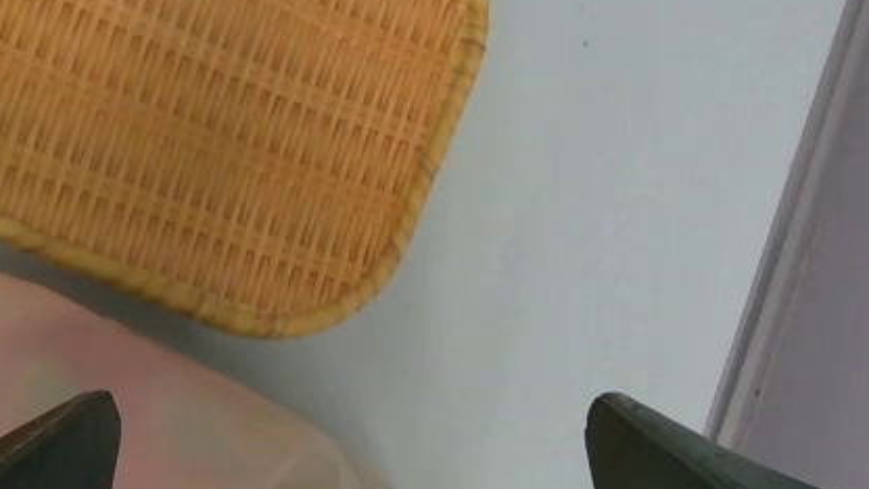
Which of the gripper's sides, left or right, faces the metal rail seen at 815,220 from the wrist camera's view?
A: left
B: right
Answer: B
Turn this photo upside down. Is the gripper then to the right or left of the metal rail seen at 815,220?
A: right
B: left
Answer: A
